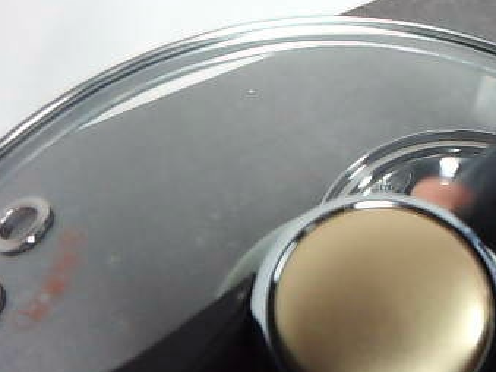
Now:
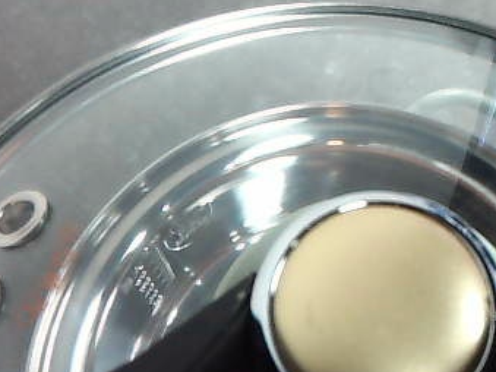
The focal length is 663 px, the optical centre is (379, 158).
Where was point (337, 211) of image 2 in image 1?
moved
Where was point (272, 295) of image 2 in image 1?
moved
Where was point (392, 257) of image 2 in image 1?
moved
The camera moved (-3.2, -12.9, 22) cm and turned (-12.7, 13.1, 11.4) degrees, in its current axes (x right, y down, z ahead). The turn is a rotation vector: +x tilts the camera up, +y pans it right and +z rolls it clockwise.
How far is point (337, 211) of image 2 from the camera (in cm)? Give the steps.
Match in image 1: it moved, so can't triangulate
Depth ≈ 11.7 cm
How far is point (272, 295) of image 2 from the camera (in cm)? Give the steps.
Match in image 1: it moved, so can't triangulate
Depth ≈ 11.1 cm
